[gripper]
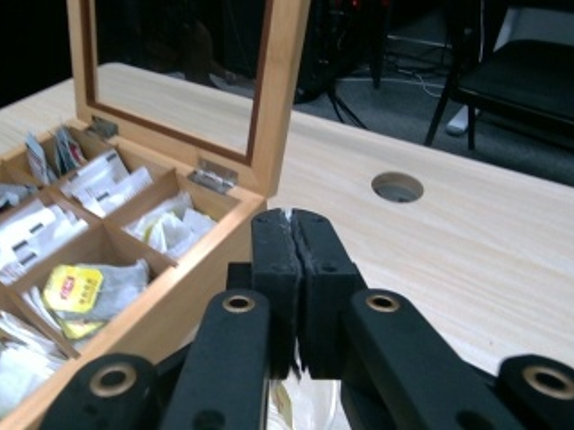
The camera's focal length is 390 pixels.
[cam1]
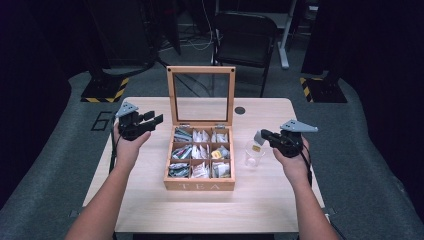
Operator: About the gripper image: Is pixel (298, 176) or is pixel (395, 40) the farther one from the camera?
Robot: pixel (395, 40)
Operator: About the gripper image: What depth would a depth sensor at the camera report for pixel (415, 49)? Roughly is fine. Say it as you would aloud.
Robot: seven feet
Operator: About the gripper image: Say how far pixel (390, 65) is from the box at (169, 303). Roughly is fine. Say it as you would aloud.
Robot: seven feet
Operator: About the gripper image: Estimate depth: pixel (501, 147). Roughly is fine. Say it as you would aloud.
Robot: five feet
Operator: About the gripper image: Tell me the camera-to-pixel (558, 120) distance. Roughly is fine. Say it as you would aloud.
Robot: three feet
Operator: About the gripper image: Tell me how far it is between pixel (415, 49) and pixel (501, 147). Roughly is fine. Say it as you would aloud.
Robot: three feet
